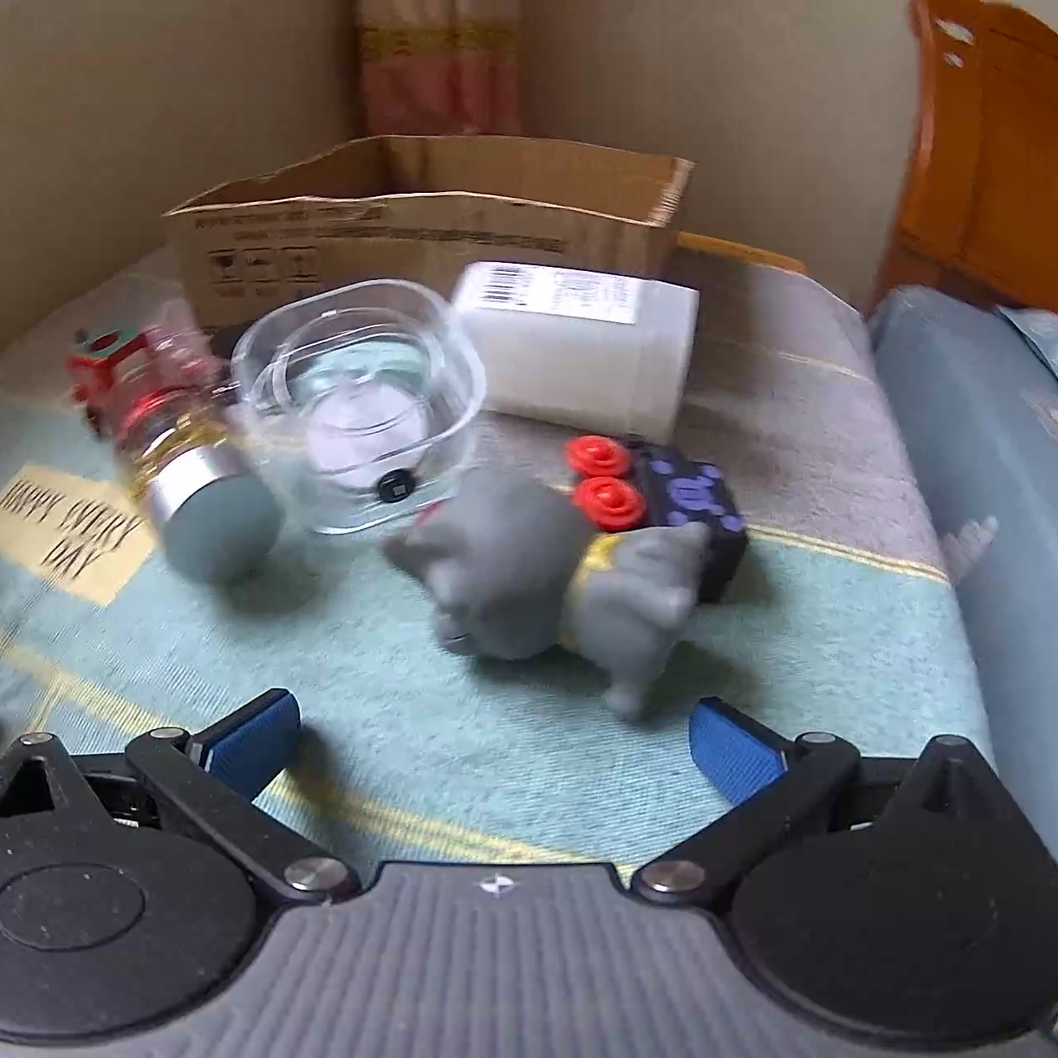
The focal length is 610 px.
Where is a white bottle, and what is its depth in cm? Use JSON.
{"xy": [587, 351], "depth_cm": 19.1}
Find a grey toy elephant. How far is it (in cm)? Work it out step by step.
Pixel: (518, 574)
Edges: (412, 523), (682, 628)
Size in the image = √((682 - 412)² + (628 - 523)²) = 290 px
True size ≈ 6.7 cm
Distance = focal length × true size / size in the image = 610 × 6.7 / 290 = 14.1 cm
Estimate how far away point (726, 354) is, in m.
0.289
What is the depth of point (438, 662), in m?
0.165
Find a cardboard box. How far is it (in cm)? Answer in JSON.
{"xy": [405, 207], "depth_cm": 22.1}
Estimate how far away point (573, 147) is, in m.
0.377
